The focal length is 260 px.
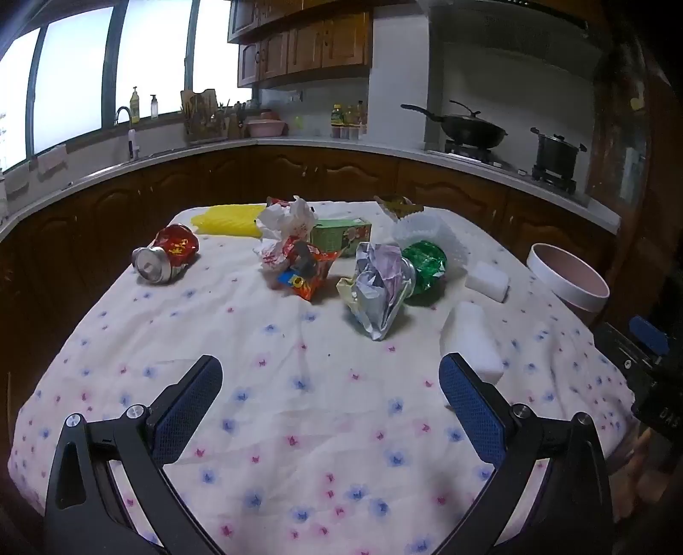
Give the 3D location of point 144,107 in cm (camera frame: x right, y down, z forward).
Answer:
(-120.5, -113.5, 111.9)

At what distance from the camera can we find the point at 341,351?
0.711 ft

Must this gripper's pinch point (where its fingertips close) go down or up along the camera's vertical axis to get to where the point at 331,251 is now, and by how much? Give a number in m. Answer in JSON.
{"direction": "up", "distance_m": 0.075}

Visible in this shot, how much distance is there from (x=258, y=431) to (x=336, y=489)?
64 mm

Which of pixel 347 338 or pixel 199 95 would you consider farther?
pixel 199 95

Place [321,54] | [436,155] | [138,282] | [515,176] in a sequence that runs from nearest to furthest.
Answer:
1. [138,282]
2. [515,176]
3. [436,155]
4. [321,54]

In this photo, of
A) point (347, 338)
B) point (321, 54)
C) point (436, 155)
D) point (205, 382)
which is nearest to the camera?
point (205, 382)

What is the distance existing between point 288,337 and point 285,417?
8.0cm

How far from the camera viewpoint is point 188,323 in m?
0.23

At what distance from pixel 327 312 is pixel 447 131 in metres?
1.09

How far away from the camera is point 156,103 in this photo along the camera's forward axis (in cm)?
115.5

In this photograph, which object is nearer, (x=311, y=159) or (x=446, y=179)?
(x=446, y=179)

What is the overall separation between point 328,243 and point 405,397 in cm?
22.4

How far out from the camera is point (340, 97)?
1447 millimetres

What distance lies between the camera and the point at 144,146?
1176 millimetres

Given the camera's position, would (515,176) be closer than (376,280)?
No

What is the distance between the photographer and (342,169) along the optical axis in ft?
3.62

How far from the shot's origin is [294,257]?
27.7cm

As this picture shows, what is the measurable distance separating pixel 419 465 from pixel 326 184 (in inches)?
47.24

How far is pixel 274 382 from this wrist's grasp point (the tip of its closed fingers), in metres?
0.08

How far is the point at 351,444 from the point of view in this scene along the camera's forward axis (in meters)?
0.15

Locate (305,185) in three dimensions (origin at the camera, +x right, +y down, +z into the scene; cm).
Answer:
(-11.7, -47.6, 126.0)

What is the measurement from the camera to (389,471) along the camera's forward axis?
12.9 cm

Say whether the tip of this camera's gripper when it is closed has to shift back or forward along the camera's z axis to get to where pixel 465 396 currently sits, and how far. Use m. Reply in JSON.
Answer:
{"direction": "back", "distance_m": 0.051}

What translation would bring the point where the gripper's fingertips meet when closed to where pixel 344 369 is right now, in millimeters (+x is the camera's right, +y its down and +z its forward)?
(13, 36, 70)

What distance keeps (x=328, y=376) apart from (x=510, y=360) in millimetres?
174

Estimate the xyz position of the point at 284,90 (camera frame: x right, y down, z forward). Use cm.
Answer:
(-35.6, -152.1, 168.4)
